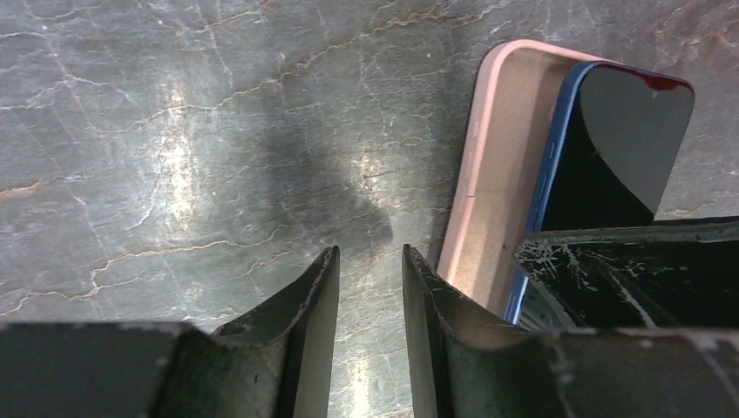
find the forward offset of the blue-edged phone from the fingertips along the gripper's pointing direction
Use cm.
Answer: 4.1 centimeters
is the blue-edged phone left of the jaws
Answer: no
